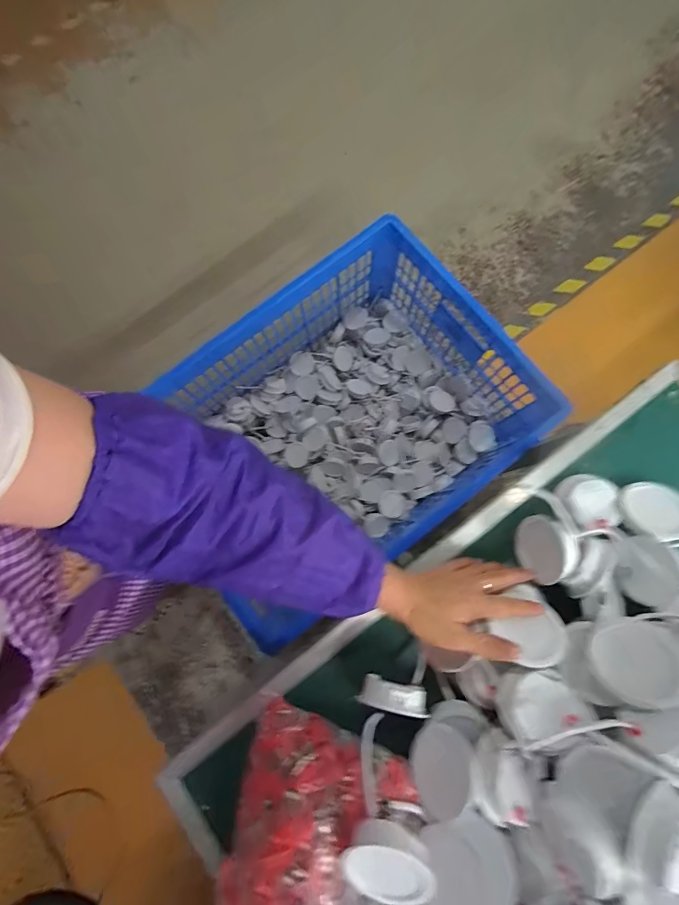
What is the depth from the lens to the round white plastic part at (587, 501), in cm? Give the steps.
Opposite edges: (552, 493), (618, 493)
Actual size across the view ≈ 7.7 cm
Apparent size = 618 − 552 = 66 px
Focal length ≈ 380 px
Distance from the camera = focal length × actual size ÷ apparent size = 380 × 7.7 ÷ 66 = 44.3 cm
